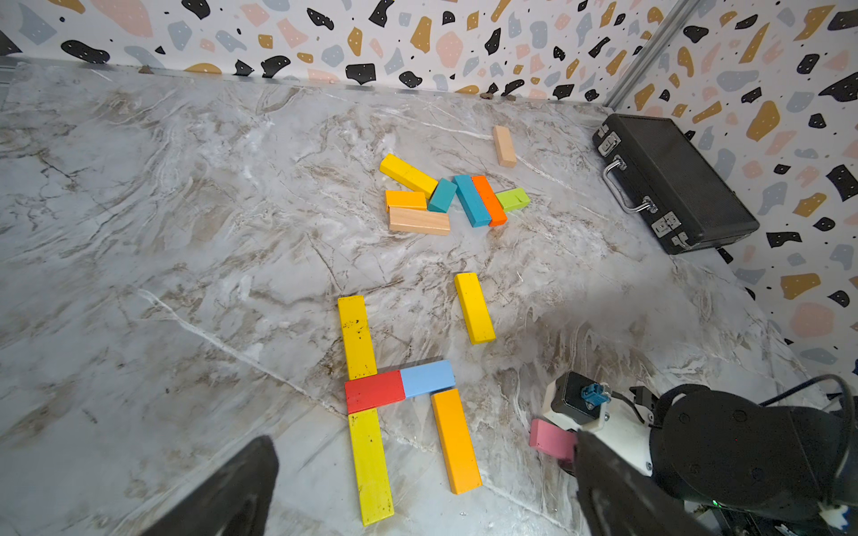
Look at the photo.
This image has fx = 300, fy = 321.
Question: Does reaching the red block at [371, 391] mean moving the hand left or right?
Answer: left

Question: Does the robot need to move its hand up or down, as its camera sees things, to point at the yellow block at [460, 458]?
Answer: down

Question: Gripper needs to go left or right to reach the yellow block at [460, 458]?
Answer: right

Question: Along the approach direction, how far must the gripper still advance to reach the yellow block at [460, 458] in inches?
Answer: 5.3 inches

Question: Fingertips to the light blue block at [424, 378]: how far in inches?
Answer: 9.6 inches

Question: In the approach direction, what's the distance between the fingertips and the red block at [371, 391] in inches?
Answer: 6.6 inches

